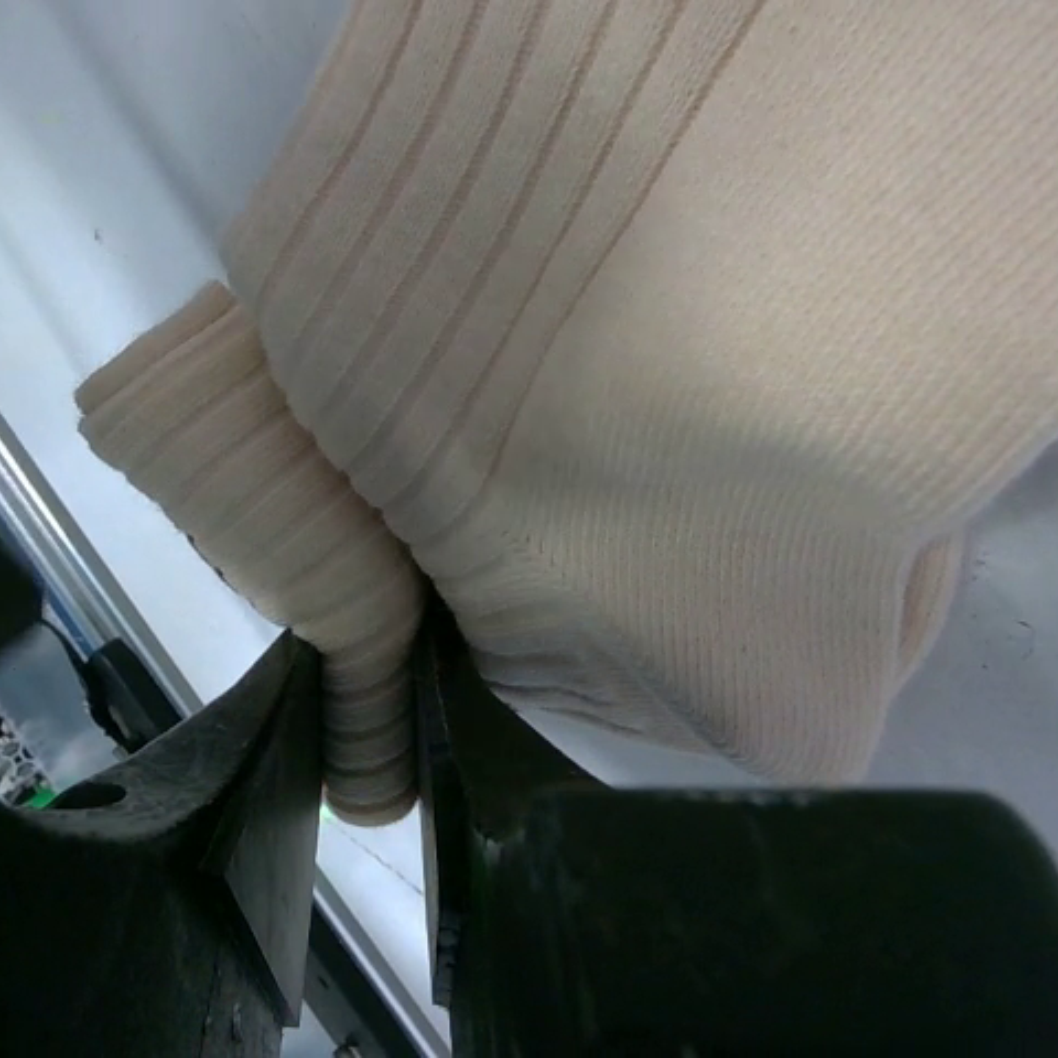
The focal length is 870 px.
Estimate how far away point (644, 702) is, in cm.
10.5
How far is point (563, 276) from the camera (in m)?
0.09
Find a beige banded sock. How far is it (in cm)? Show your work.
Pixel: (188, 413)
Edge pixels: (139, 337), (411, 744)
Span in pixels = sqrt((411 - 139)^2 + (744 - 337)^2) = 490 px
Real span ≈ 7.3 cm
Distance from the camera = focal length * real span / span in pixels = 870 * 7.3 / 490 = 13.0 cm
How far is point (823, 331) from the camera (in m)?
0.07
